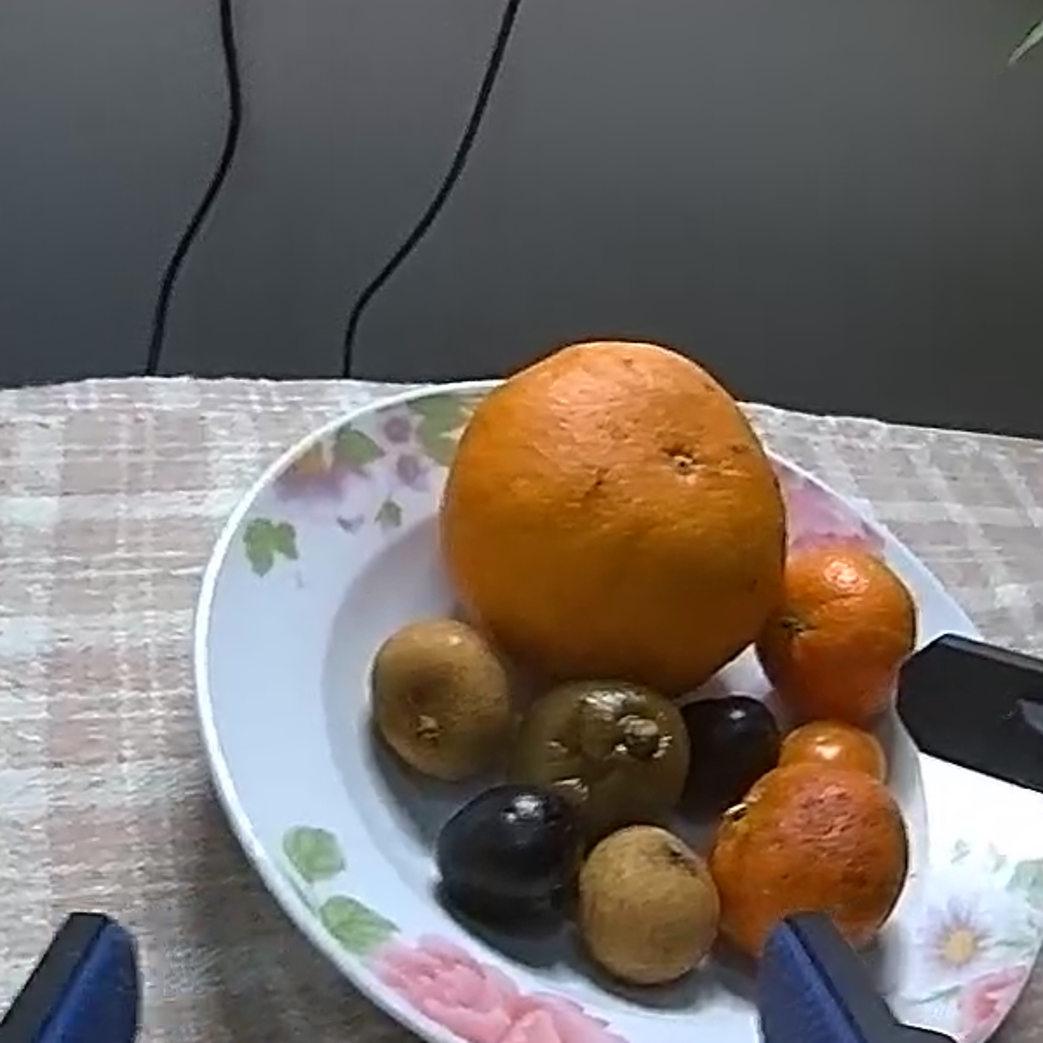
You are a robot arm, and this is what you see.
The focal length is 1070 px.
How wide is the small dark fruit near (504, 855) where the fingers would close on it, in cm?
2.3 centimetres.

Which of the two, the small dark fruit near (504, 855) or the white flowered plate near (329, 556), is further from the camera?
The white flowered plate.

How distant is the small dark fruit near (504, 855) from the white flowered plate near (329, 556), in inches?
2.8 inches.

